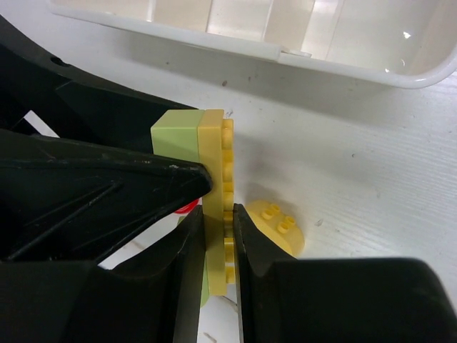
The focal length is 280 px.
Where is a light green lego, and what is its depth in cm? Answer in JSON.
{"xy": [173, 133], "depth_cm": 11.4}
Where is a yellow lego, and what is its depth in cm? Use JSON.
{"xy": [276, 225], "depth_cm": 22.0}
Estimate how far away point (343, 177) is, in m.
0.21
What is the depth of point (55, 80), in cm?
12.9
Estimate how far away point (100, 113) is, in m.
0.14
